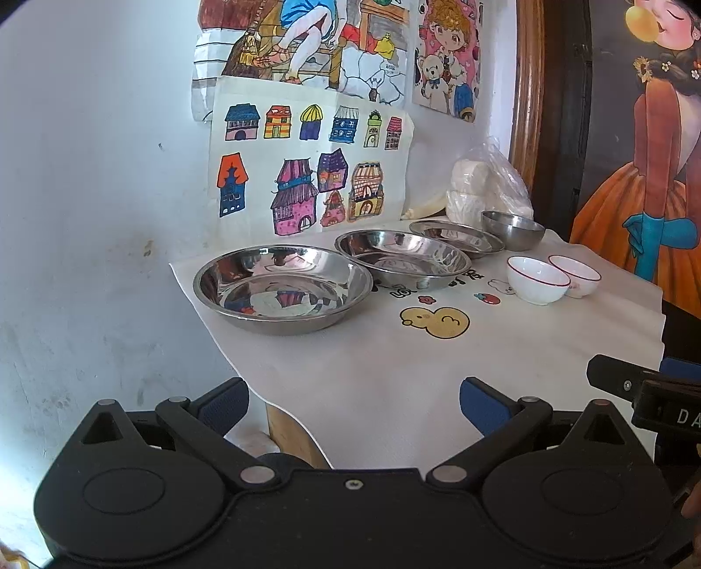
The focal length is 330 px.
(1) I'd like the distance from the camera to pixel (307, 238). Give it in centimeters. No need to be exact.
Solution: 47
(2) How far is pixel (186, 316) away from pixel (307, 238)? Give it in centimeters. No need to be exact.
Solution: 21
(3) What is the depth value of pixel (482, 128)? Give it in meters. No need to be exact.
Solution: 0.72
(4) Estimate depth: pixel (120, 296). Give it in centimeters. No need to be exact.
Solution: 33
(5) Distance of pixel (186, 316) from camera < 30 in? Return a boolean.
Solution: true
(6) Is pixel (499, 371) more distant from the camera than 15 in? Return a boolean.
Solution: false
